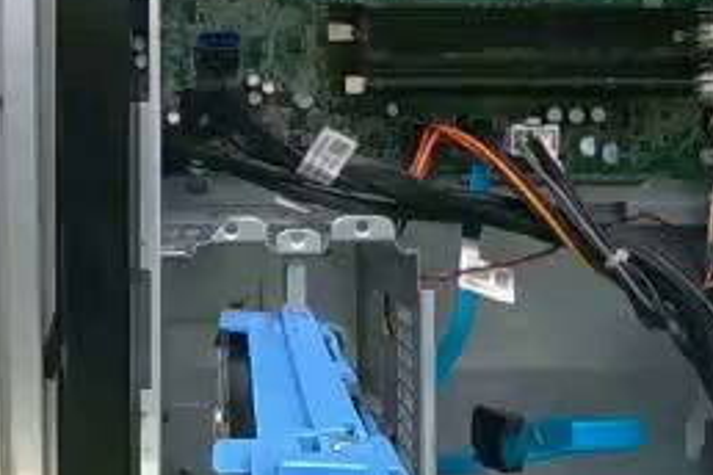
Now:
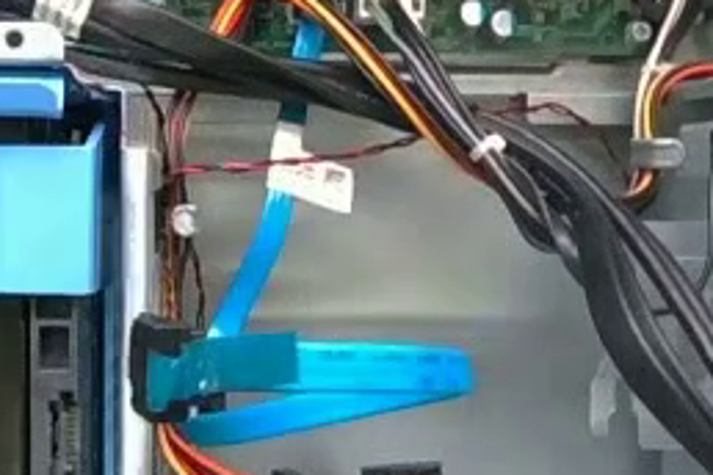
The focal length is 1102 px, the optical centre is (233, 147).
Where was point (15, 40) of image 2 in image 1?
[362, 226]
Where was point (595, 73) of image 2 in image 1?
[675, 185]
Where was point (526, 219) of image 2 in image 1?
[644, 309]
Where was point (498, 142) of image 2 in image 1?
[624, 254]
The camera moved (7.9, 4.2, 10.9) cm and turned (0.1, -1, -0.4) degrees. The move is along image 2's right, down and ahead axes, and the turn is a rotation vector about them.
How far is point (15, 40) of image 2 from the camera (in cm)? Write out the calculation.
Match in image 1: (362, 226)
Lens distortion: small
With the camera's turn undone = (362, 226) rotated by (-0.1, 1, 0.4) degrees = (381, 229)
Disparity in x = 381 - 15 = 366 px
Pixels from centre = 381 - 233 = 148 px
Depth = (focal length * move right - pixels from centre * move ahead) / disparity = (1102 * 7.9 - 148 * 10.9) / 366 = (8705.8 - 1613.2) / 366 = 7092.6 / 366 = 19.4 cm
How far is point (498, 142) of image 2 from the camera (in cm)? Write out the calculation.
Match in image 1: (624, 254)
Lens distortion: small
With the camera's turn undone = (624, 254) rotated by (-0.1, 1, 0.4) degrees = (645, 259)
Disparity in x = 645 - 498 = 147 px
Pixels from centre = 645 - 233 = 412 px
Depth = (focal length * move right - pixels from centre * move ahead) / disparity = (1102 * 7.9 - 412 * 10.9) / 147 = (8705.8 - 4490.8) / 147 = 4215 / 147 = 28.7 cm
